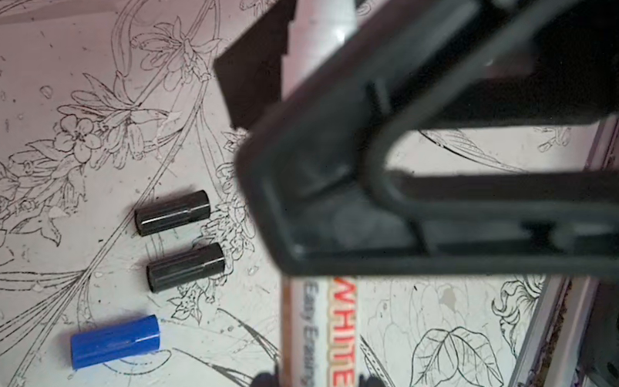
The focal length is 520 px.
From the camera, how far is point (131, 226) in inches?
9.95

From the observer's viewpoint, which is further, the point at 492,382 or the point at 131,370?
the point at 492,382

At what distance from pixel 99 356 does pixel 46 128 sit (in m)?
0.10

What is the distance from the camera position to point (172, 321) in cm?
24.9

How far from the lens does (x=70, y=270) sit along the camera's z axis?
9.28 inches

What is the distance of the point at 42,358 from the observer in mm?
223

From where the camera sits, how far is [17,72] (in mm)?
248

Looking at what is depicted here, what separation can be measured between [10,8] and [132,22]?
0.193 ft

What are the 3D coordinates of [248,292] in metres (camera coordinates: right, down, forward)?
(-0.030, 0.044, 0.269)

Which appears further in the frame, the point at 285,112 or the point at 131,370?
the point at 131,370

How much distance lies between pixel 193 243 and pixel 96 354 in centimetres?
6.2

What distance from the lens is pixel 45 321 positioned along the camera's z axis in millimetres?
227

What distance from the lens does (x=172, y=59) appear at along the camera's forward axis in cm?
28.7

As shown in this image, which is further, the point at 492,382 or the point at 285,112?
the point at 492,382

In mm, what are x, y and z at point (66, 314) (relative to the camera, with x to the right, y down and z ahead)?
(-102, 46, 231)

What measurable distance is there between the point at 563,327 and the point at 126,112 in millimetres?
300

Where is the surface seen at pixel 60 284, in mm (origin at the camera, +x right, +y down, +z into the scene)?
(-107, 35, 233)

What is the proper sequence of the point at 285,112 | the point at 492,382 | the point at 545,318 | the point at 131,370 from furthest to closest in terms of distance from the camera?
the point at 545,318 > the point at 492,382 > the point at 131,370 > the point at 285,112

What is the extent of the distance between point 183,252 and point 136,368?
0.158ft

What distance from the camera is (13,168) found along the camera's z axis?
237mm

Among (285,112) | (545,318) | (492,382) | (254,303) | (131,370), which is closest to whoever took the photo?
(285,112)

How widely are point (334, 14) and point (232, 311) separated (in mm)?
206

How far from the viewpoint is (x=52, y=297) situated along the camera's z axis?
230mm
